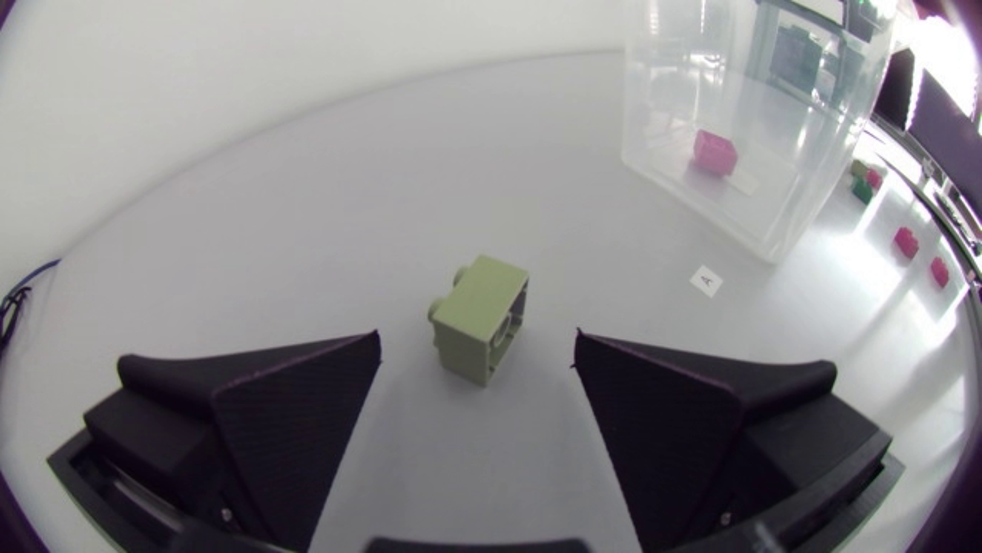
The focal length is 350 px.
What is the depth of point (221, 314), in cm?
13.8
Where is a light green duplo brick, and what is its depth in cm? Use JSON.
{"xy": [476, 317], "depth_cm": 10.3}
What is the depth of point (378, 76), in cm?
36.3
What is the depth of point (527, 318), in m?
0.139
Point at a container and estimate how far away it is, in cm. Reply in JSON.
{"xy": [738, 68], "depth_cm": 26.8}
